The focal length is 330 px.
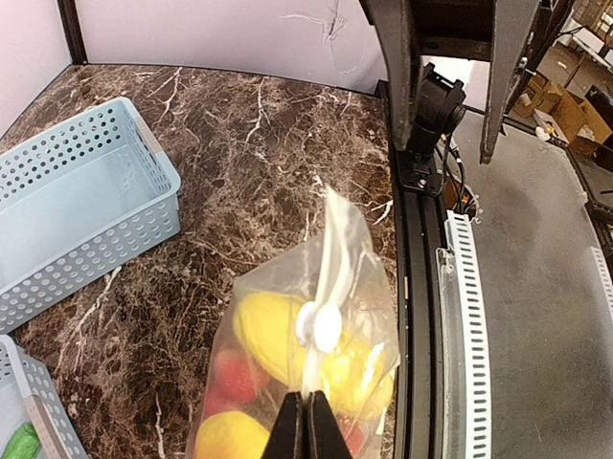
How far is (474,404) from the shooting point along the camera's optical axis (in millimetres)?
302

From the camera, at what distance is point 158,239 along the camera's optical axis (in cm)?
35.2

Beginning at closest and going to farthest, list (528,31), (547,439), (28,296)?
(528,31), (28,296), (547,439)

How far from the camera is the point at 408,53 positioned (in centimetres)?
12.3

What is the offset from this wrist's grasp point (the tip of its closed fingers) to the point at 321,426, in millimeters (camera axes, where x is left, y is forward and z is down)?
(-3, -22, -6)

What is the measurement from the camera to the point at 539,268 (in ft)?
1.386

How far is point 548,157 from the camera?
0.606 metres

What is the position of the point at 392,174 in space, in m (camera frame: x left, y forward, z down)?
(-0.142, 0.480, -0.086)

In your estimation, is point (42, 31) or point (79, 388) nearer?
point (79, 388)

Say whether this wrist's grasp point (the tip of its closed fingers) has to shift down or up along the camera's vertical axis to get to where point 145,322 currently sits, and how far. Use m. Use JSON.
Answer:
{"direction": "down", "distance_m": 0.042}

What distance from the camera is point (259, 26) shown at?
56.3cm

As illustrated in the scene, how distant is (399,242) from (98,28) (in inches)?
30.66

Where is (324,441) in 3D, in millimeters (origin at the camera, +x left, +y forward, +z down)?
(-6, 64, 48)

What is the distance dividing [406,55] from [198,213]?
0.324 m

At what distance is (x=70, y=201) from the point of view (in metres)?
0.371

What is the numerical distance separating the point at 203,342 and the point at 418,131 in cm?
40.3

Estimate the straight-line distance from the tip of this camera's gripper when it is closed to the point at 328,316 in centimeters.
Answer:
2.9

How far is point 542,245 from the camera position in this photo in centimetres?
45.0

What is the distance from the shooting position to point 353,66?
0.617 meters

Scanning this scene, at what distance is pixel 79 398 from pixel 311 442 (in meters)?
0.316

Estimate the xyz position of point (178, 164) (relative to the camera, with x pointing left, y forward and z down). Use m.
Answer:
(0.167, 0.433, -0.093)

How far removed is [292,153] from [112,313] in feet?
1.061

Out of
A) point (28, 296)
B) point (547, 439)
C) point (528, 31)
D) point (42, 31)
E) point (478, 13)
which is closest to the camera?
point (528, 31)

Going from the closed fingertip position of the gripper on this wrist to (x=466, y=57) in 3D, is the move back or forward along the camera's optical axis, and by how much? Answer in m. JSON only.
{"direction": "forward", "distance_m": 0.062}

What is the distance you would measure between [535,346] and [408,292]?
0.692 ft

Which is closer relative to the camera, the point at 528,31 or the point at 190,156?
the point at 528,31

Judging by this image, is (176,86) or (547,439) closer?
(547,439)
